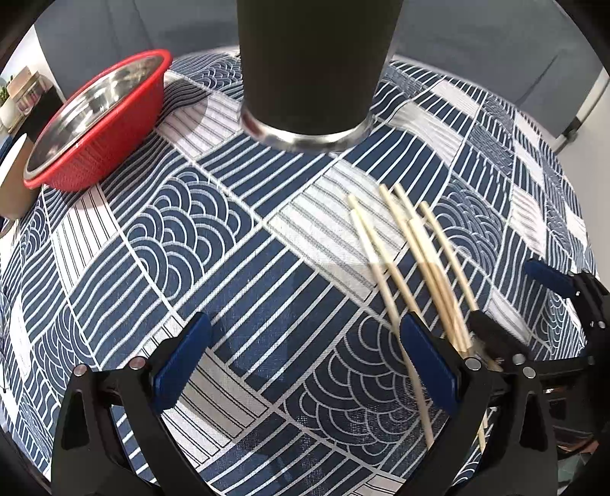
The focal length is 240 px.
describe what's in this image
A gripper reaches over a table with a navy and white patterned cloth, holding some thin wooden sticks near a dark cylindrical container and a red basket with a metal bowl in it.
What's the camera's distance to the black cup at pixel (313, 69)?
10.6 centimetres.
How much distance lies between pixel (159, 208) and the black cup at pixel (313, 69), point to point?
13.2 centimetres.
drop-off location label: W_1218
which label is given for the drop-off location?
The drop-off location label is W_1218.
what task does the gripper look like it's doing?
Picking up thin wooden sticks
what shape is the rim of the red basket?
Round
